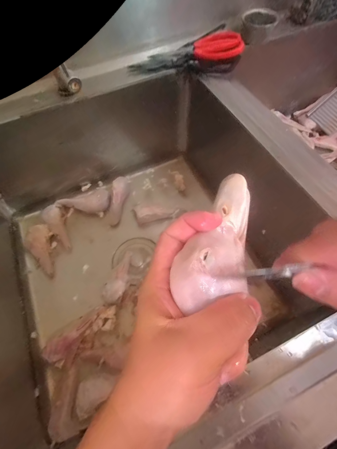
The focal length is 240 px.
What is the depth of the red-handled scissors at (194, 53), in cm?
48.4
